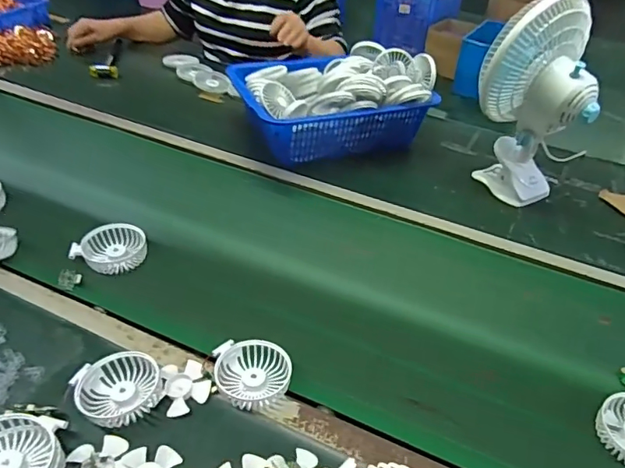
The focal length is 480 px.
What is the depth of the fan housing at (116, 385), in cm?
55.2
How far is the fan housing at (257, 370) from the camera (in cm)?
58.6
